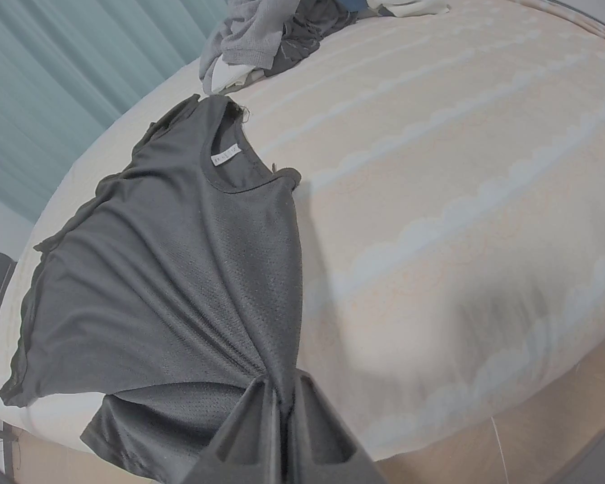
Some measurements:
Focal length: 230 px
From where this photo was taken, how far away is the spot at x=104, y=382, in centimeters?
12.8 cm
In this image, is the spot at x=417, y=163 over 27 cm away from the camera? Yes or no?
no
Distance of the spot at x=199, y=156 from the lens, in centimeters?
22.7 cm
Pick the farther one: the spot at x=432, y=207 or the spot at x=175, y=230.
the spot at x=175, y=230
